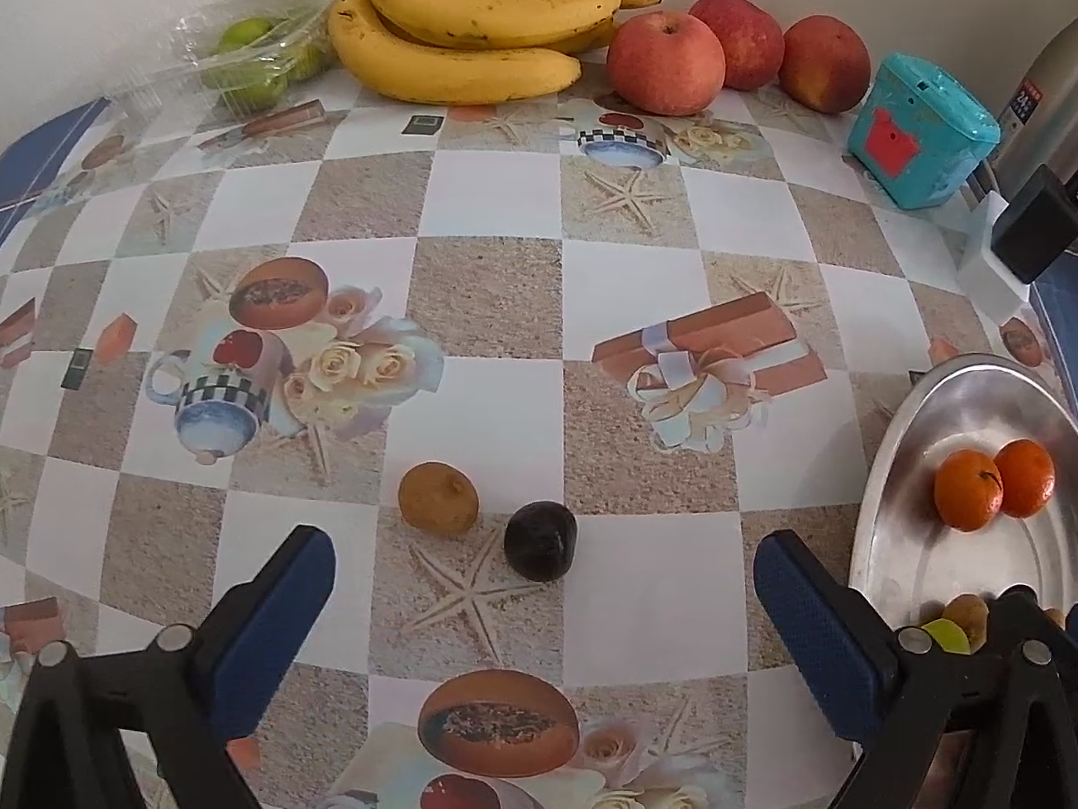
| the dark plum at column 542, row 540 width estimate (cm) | 2.3 |
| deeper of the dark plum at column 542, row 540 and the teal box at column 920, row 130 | teal box |
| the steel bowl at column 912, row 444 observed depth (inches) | 7.1 |
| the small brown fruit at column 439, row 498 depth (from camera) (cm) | 15.8 |
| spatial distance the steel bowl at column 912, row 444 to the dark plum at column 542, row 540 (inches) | 6.6 |
